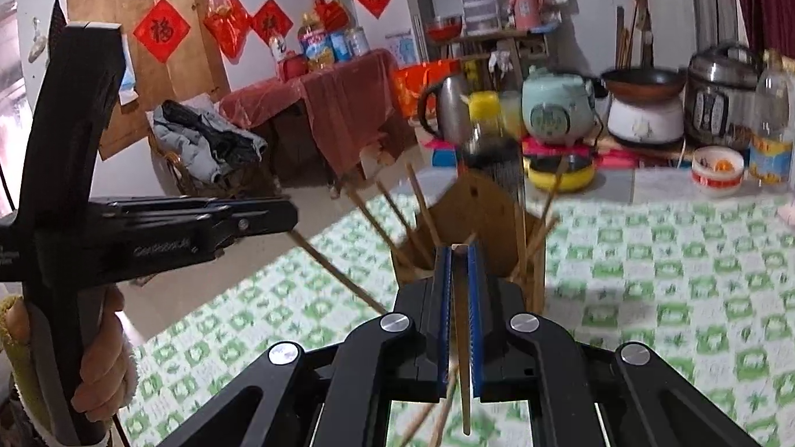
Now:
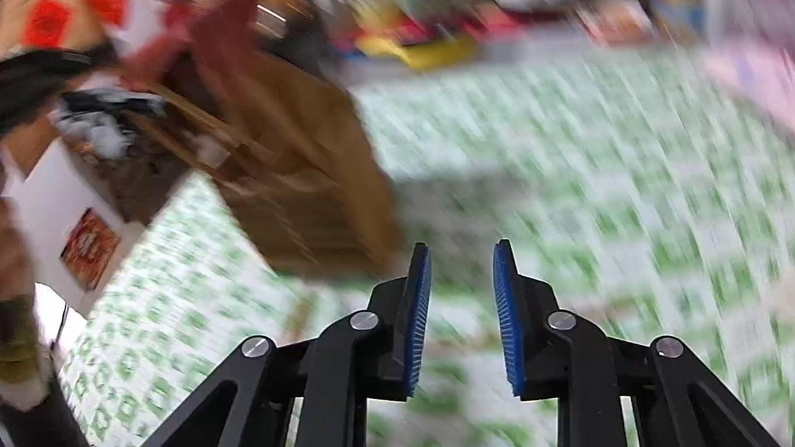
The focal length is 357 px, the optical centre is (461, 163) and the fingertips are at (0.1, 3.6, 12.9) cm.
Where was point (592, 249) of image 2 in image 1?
[693, 359]
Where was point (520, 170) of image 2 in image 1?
[638, 292]
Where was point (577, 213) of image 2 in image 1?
[684, 331]
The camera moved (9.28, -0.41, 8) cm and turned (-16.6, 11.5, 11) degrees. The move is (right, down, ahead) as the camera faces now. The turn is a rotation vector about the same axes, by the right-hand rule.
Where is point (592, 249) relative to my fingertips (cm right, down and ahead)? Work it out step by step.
Same point in image 1: (693, 359)
Lens distortion: too large to triangulate
Depth ≈ 27.4 cm
Right of the camera ≈ 10.8 cm
Down from the camera ≈ 7.1 cm
From the fingertips = (right, down, depth) − fingertips = (10.8, 7.1, 27.4) − (0.1, 3.6, 12.9) = (10.7, 3.5, 14.5) cm
Would the fingertips close on that exact spot? no
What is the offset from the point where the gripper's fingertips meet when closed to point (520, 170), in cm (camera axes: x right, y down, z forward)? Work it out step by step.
Same point in image 1: (638, 292)
Lens distortion: too large to triangulate
Depth ≈ 37.4 cm
Right of the camera = (x − centre x) × depth / focal length = (520 − 461) × 37.4 / 357 = 6.2 cm
Down from the camera = (y − centre y) × depth / focal length = (170 − 163) × 37.4 / 357 = 0.7 cm
From the fingertips = (right, down, depth) − fingertips = (6.2, 0.7, 37.4) − (0.1, 3.6, 12.9) = (6.1, -2.9, 24.5) cm
Would the fingertips close on that exact spot? no
